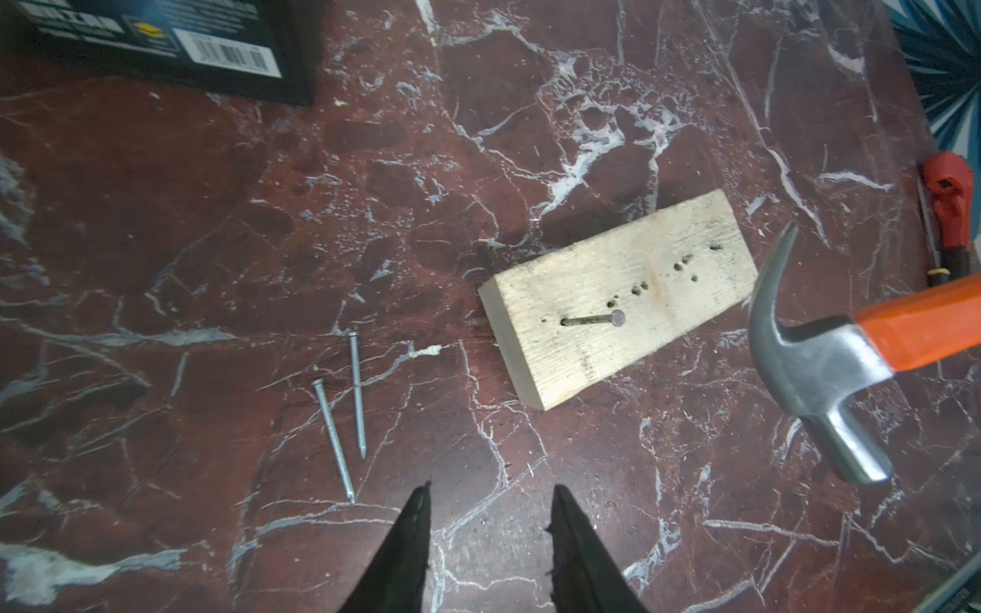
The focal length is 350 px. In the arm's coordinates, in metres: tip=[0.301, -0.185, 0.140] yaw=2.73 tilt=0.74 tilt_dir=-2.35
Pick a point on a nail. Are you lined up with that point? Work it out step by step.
Nail: at (318, 384)
Spot straight below the gripper: (426, 435)
Gap right in the image ~ -0.063 m
Gap up in the image ~ 0.029 m
Image right, in the arm's axes = (cos(yaw), sin(yaw)) = (cos(2.73), sin(2.73)) = (-0.916, 0.400)
Image up, in the arm's axes = (-sin(yaw), cos(yaw)) = (-0.400, -0.916)
Move = gap right * image right + gap up * image up = -0.063 * (-0.916, 0.400) + 0.029 * (-0.400, -0.916) = (0.046, -0.052) m
New position = tip + move = (0.301, -0.185) + (0.046, -0.052) = (0.347, -0.237) m
Distance to move = sqrt(0.046**2 + (-0.052)**2) = 0.069 m
Lined up (within 0.02 m)? 0.069 >= 0.02, so no
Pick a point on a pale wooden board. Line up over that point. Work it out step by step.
Pale wooden board: at (557, 358)
Spot straight below the gripper: (426, 435)
Gap right in the image ~ 0.069 m
Gap up in the image ~ 0.043 m
Image right, in the arm's axes = (cos(yaw), sin(yaw)) = (cos(2.73), sin(2.73)) = (-0.916, 0.400)
Image up, in the arm's axes = (-sin(yaw), cos(yaw)) = (-0.400, -0.916)
Move = gap right * image right + gap up * image up = 0.069 * (-0.916, 0.400) + 0.043 * (-0.400, -0.916) = (-0.080, -0.012) m
New position = tip + move = (0.301, -0.185) + (-0.080, -0.012) = (0.221, -0.197) m
Distance to move = sqrt((-0.080)**2 + (-0.012)**2) = 0.081 m
Lined up to begin with (within 0.02 m)? 0.081 >= 0.02, so no
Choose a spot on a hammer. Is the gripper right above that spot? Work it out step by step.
Hammer: at (819, 360)
Spot straight below the gripper: (426, 435)
Gap right in the image ~ 0.144 m
Gap up in the image ~ 0.038 m
Image right, in the arm's axes = (cos(yaw), sin(yaw)) = (cos(2.73), sin(2.73)) = (-0.916, 0.400)
Image up, in the arm's axes = (-sin(yaw), cos(yaw)) = (-0.400, -0.916)
Move = gap right * image right + gap up * image up = 0.144 * (-0.916, 0.400) + 0.038 * (-0.400, -0.916) = (-0.147, 0.023) m
New position = tip + move = (0.301, -0.185) + (-0.147, 0.023) = (0.154, -0.162) m
Distance to move = sqrt((-0.147)**2 + 0.023**2) = 0.149 m
Lined up (within 0.02 m)? 0.149 >= 0.02, so no
